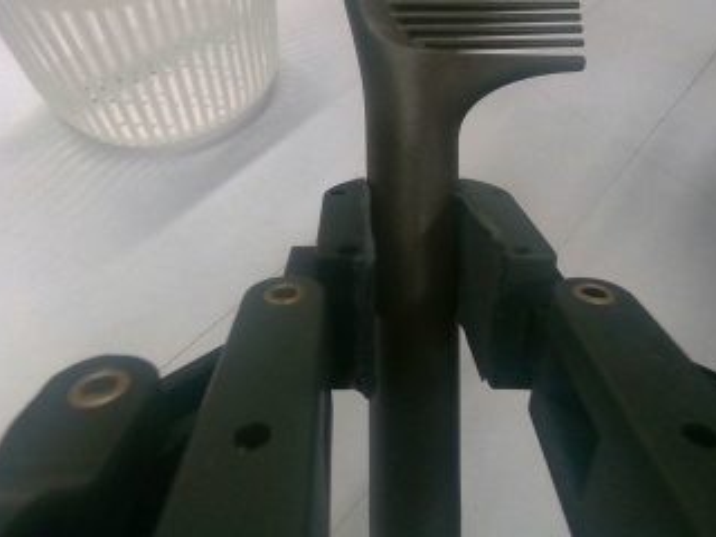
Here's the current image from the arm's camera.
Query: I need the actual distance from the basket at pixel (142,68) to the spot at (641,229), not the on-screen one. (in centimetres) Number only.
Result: 25.9
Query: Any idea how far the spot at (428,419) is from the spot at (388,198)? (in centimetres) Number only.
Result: 4.4
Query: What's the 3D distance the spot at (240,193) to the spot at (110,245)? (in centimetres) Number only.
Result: 6.4
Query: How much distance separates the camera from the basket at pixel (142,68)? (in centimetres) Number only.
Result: 20.8
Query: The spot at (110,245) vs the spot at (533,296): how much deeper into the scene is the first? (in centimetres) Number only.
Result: 15.0
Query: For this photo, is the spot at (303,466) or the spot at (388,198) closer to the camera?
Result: spot at (303,466)
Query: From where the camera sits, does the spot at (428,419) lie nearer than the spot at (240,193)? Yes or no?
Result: Yes.
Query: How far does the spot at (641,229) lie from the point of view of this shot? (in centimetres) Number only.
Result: 25.9
